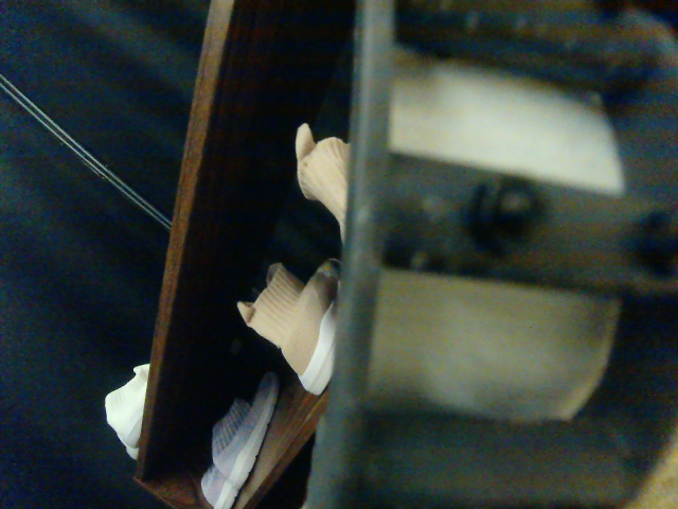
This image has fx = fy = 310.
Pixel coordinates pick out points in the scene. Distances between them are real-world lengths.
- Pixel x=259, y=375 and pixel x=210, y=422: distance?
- 68 mm.
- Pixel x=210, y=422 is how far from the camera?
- 350 mm.
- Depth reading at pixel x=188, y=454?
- 351 mm.
